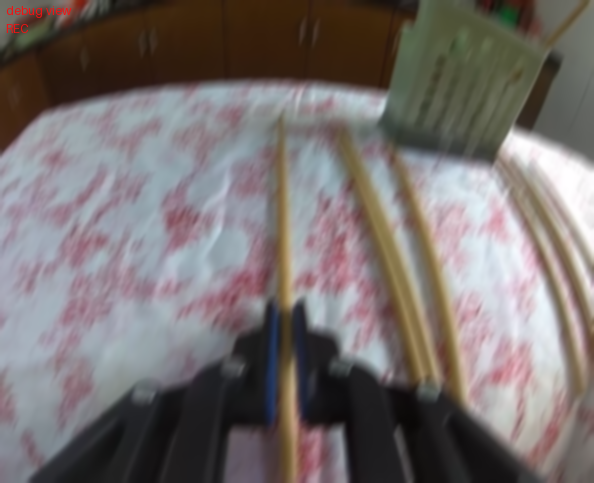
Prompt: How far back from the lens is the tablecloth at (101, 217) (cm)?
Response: About 16 centimetres

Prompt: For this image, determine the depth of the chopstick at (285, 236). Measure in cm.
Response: About 16 centimetres

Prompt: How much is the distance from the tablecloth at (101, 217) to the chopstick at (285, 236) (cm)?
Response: About 12 centimetres

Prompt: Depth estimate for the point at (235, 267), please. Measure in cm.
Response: About 14 centimetres

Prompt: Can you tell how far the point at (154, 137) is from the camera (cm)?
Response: About 22 centimetres

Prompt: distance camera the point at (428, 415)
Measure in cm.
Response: About 5 centimetres

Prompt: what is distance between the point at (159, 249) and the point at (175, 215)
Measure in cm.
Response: About 3 centimetres

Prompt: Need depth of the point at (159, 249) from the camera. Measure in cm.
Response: About 15 centimetres

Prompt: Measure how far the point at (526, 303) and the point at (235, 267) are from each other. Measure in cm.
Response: About 19 centimetres

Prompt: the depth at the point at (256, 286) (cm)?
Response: About 14 centimetres

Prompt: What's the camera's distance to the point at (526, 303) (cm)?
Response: About 14 centimetres

